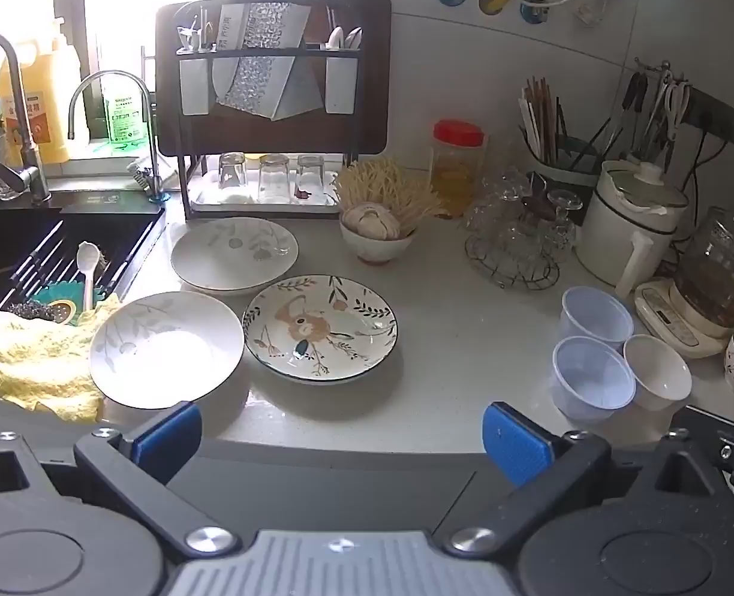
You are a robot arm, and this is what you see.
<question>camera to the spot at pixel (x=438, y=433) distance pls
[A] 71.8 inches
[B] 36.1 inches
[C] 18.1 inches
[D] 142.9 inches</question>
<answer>[C]</answer>
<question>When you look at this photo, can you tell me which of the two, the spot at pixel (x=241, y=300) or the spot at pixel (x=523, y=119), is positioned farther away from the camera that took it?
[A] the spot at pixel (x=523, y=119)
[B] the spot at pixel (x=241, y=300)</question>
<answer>[A]</answer>
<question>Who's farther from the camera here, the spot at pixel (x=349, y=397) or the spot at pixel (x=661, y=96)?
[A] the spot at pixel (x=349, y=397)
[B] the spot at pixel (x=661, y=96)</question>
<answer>[B]</answer>
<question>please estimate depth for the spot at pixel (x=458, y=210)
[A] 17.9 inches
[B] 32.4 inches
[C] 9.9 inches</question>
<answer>[B]</answer>
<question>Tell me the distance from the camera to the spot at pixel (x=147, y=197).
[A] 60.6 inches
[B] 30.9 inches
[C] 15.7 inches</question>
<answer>[B]</answer>
